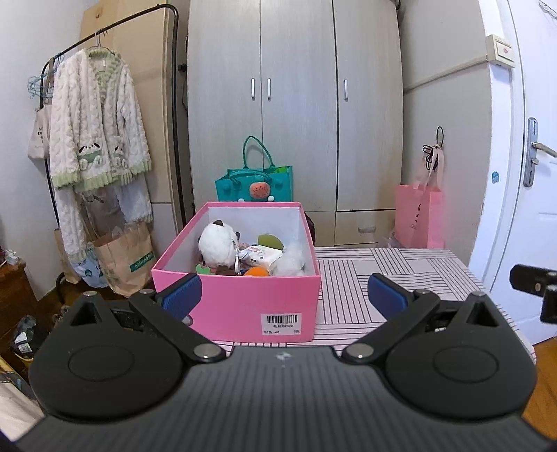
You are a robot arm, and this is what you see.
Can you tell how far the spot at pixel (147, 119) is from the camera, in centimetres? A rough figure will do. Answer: 120
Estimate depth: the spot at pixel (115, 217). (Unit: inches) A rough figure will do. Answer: 53
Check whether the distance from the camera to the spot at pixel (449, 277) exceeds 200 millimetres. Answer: yes
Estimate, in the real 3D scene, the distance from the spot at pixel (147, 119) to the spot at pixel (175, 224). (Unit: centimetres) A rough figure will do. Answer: 61
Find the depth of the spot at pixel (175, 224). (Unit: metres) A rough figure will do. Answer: 1.40
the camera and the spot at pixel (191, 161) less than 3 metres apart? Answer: yes
